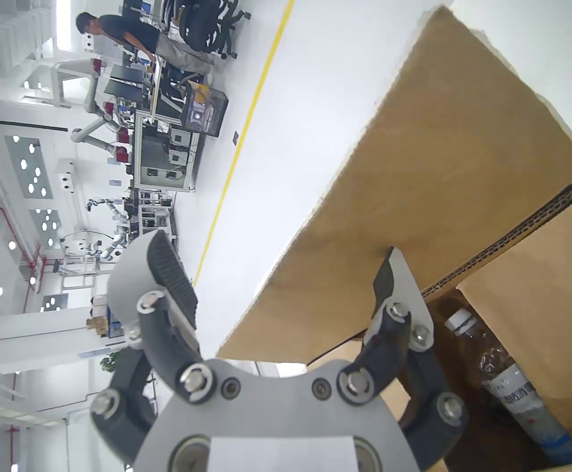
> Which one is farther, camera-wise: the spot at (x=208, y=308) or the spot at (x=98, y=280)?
spot at (x=98, y=280)
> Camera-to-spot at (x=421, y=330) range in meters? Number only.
0.08
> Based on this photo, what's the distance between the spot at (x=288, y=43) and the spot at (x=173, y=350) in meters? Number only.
2.06
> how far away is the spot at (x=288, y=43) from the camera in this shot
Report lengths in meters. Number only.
1.51
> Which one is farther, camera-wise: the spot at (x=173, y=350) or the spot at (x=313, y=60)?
spot at (x=313, y=60)
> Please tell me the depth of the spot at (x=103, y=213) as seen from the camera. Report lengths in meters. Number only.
4.84
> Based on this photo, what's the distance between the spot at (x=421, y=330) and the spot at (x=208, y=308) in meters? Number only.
3.30
